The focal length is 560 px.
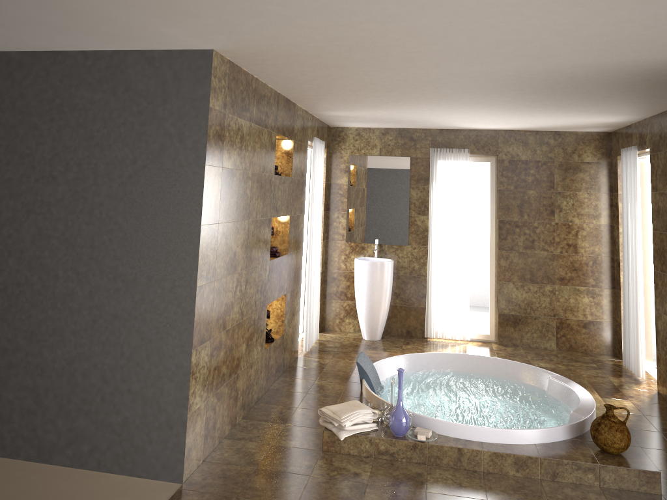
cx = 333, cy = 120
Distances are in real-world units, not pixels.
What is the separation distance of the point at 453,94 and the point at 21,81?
10.4 feet

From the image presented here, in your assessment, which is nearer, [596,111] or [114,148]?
[114,148]

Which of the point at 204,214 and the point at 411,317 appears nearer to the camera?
the point at 204,214

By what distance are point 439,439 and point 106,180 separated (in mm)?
2663

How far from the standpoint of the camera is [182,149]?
11.2 feet

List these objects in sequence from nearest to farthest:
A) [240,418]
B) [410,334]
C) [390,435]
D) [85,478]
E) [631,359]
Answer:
[85,478] → [390,435] → [240,418] → [631,359] → [410,334]

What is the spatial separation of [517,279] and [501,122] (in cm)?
190

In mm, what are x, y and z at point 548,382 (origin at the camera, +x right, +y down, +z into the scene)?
(1792, 2187, 4699)

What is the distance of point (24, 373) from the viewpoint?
3.42 metres

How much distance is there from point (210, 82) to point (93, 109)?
80cm

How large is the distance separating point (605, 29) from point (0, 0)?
2.94 m

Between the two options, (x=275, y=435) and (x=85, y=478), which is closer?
(x=85, y=478)

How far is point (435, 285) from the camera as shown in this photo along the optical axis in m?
6.65

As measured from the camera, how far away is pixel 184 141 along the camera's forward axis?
3.43 metres

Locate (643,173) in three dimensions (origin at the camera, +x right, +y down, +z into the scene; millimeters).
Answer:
(3414, 582, 6191)

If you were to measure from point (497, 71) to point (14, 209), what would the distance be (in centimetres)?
326

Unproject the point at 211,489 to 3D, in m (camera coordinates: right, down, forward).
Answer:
(-0.67, 2.04, 3.10)

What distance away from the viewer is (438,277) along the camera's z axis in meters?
6.66

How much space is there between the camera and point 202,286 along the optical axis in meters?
3.37

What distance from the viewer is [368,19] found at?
2.76m

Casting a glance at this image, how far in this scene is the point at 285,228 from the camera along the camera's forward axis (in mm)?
5302

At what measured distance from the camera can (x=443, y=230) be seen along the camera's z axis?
673 cm

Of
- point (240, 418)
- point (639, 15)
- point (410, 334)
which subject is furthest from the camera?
point (410, 334)
